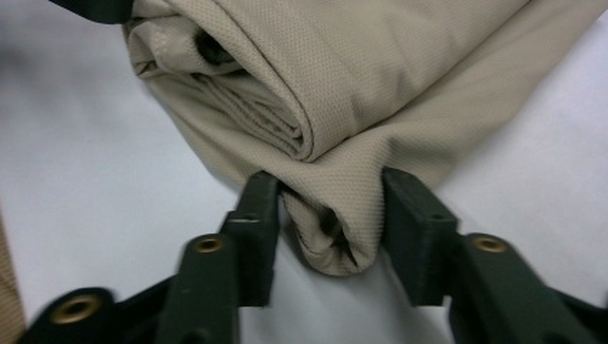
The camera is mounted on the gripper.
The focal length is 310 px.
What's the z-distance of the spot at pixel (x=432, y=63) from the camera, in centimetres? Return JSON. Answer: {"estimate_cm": 10.2}
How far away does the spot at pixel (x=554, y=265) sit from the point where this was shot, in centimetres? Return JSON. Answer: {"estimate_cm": 10.1}
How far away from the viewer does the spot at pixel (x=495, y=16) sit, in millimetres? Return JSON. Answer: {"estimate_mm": 131}
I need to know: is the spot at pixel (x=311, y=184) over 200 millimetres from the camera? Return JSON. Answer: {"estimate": false}
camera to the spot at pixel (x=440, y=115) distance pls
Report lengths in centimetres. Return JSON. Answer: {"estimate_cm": 10.0}
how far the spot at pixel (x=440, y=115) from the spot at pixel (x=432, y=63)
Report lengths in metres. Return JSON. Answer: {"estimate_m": 0.017}
